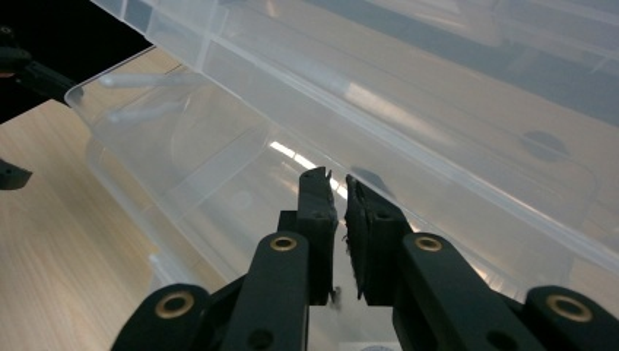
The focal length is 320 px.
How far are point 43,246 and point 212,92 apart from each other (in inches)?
10.48

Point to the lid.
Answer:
(408, 81)

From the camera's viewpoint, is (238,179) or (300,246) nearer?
(300,246)

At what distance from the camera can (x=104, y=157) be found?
0.38 metres

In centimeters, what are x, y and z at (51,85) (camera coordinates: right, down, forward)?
(-22.0, -7.7, 26.9)

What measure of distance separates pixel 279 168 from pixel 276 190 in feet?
0.10

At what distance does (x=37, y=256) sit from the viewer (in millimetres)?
307

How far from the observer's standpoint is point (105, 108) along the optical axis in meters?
0.42

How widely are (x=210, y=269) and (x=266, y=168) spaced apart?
0.426ft

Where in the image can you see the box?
[168,182]

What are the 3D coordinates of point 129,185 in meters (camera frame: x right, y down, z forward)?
(-0.211, 0.012, 0.371)

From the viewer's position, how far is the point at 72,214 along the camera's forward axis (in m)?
0.33

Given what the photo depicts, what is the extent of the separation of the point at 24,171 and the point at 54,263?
127 mm

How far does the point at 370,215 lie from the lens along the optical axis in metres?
0.08

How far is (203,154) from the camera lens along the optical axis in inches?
15.65

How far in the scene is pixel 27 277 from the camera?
29.5 cm

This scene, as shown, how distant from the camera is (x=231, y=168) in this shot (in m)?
0.39

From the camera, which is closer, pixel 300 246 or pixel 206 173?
pixel 300 246

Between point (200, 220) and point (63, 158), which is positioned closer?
point (200, 220)
